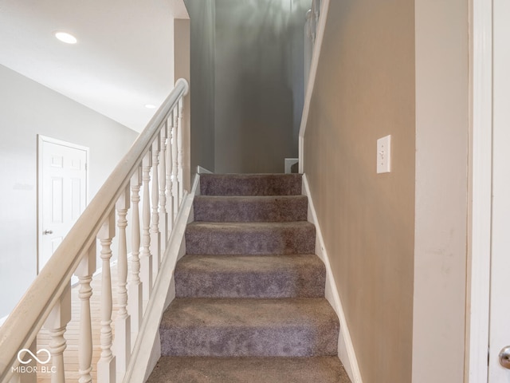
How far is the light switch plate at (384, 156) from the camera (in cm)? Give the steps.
Endpoints: (383, 136), (383, 173)
Real size ~ 11.6 cm
Size in the image = 173 - 136 = 37 px
Focal length ~ 250 px
Distance = focal length * real size / size in the image = 250 * 11.6 / 37 = 78.4 cm
